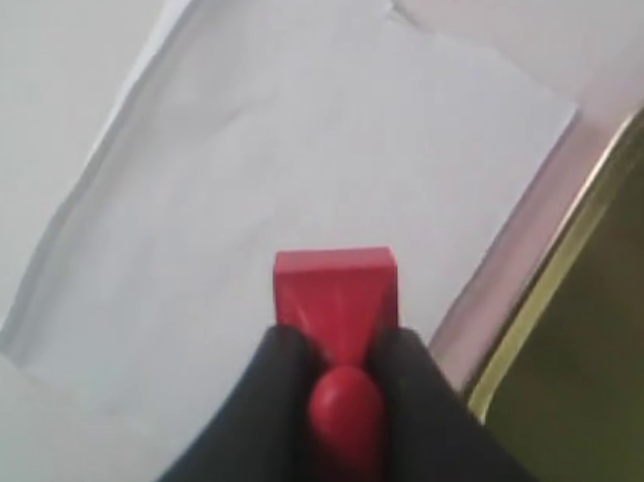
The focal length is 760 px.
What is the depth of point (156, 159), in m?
0.220
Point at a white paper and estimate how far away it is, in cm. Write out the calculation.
Pixel: (293, 117)
Edges: (145, 429), (397, 11)
Apparent span = sqrt((397 - 145)^2 + (429 - 11)^2) = 488 px
Physical span: about 14.1 cm
Depth = focal length * physical span / apparent span = 760 * 14.1 / 488 = 22.0 cm
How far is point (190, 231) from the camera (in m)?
0.220
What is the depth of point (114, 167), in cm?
22.1
